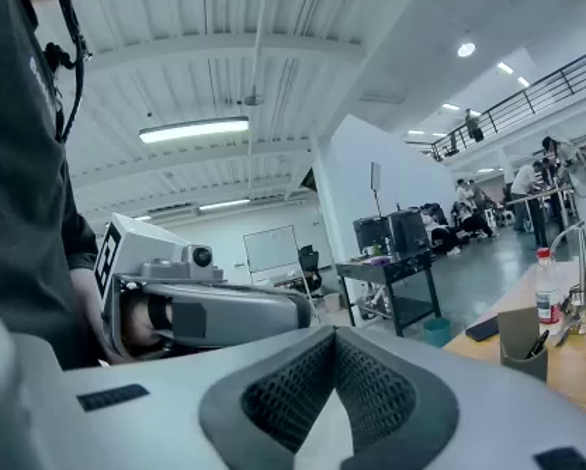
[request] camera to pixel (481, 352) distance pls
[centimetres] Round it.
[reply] Roughly 37 centimetres from the viewpoint.
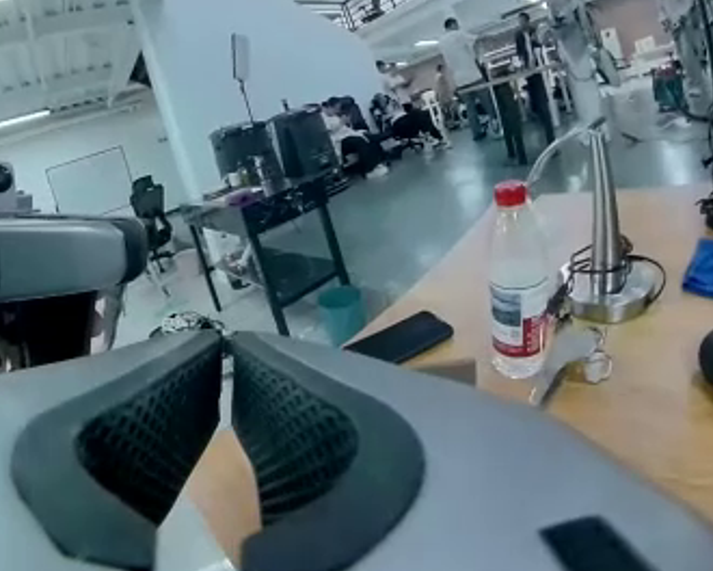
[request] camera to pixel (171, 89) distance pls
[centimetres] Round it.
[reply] Roughly 222 centimetres from the viewpoint.
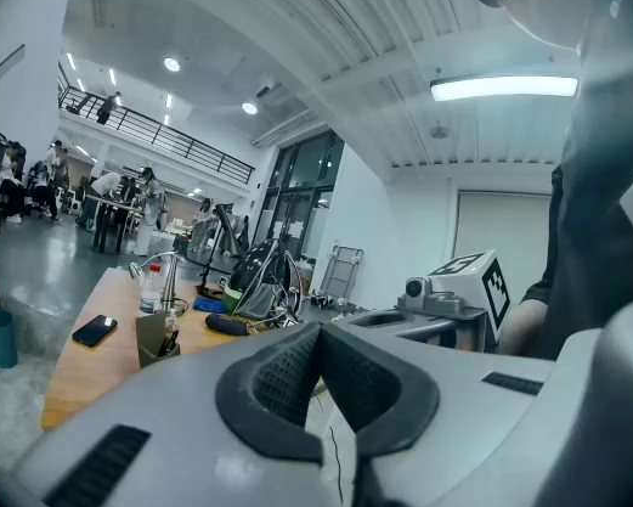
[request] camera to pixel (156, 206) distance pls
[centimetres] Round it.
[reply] Roughly 234 centimetres from the viewpoint.
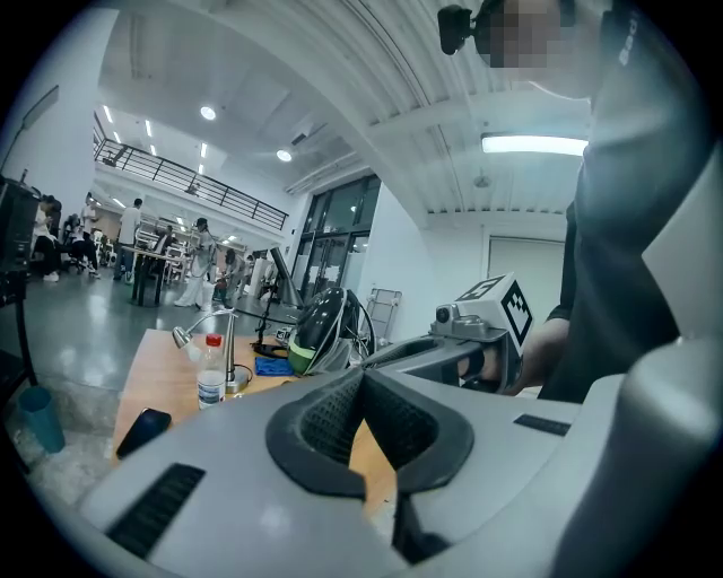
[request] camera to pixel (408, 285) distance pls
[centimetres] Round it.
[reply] Roughly 296 centimetres from the viewpoint.
